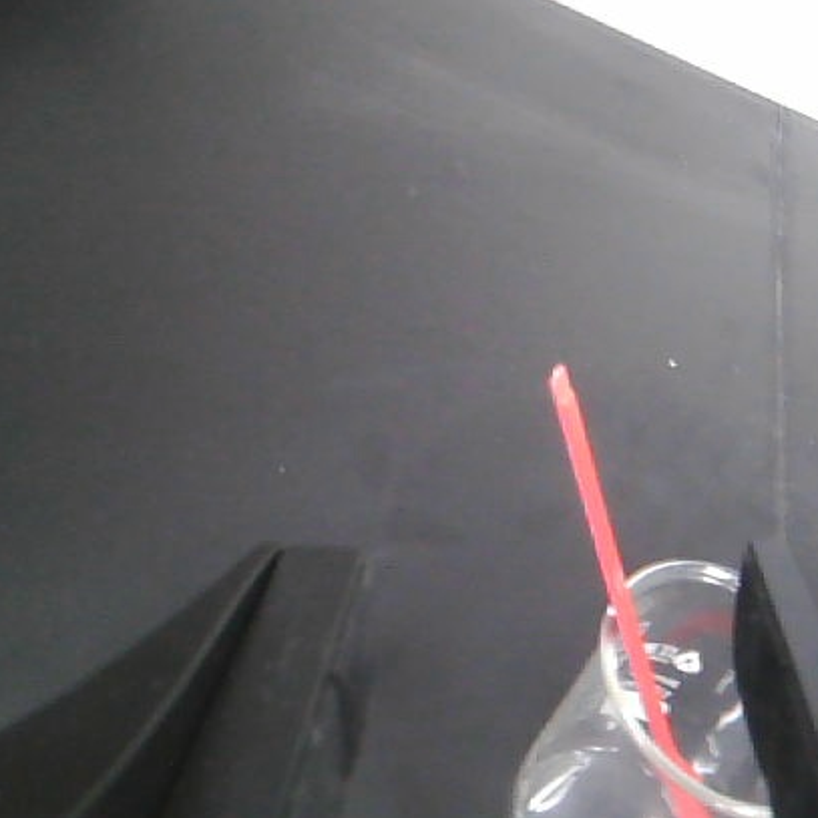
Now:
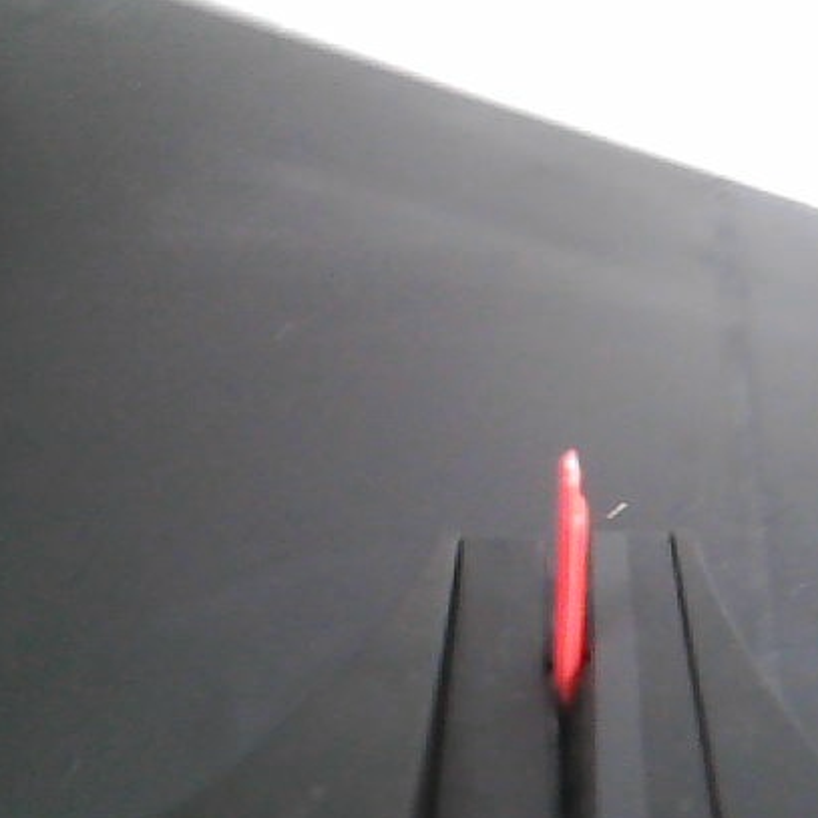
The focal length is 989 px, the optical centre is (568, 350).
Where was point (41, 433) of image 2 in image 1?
[232, 242]
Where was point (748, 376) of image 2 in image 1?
[788, 279]
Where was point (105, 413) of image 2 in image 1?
[278, 234]
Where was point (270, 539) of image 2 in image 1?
[405, 345]
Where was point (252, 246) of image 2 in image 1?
[382, 118]
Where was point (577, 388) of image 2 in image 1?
[644, 269]
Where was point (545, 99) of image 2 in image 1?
[631, 18]
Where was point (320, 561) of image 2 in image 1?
[442, 366]
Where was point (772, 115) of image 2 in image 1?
out of view
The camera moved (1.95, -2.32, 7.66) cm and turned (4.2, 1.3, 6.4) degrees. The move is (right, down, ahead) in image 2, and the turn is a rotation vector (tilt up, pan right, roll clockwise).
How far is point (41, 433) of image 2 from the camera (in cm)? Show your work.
Same point in image 1: (232, 242)
Lens distortion: small
With the camera's turn undone = (232, 242) rotated by (-4.2, -1.3, -6.4) degrees = (202, 354)
Parallax in x = 202 - 41 = 161 px
Pixels from centre = 202 - 568 = -366 px
Depth = (focal length × move right - pixels from centre × move ahead) / parallax = (989 × 1.95 - (-366) × 7.66) / 161 = (1928.55 - (-2803.56)) / 161 = 4732.11 / 161 = 29.4 cm
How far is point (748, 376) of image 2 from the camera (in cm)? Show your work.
Same point in image 1: (788, 279)
Lens distortion: small
With the camera's turn undone = (788, 279) rotated by (-4.2, -1.3, -6.4) degrees = (759, 329)
Parallax in y = 329 - 376 = -47 px
Pixels from centre = 329 - 350 = -21 px
Depth = (focal length × move down - pixels from centre × move ahead) / parallax = (989 × (-2.32) - (-21) × 7.66) / (-47) = (-2294.48 - (-160.86)) / (-47) = -2133.62 / (-47) = 45.4 cm
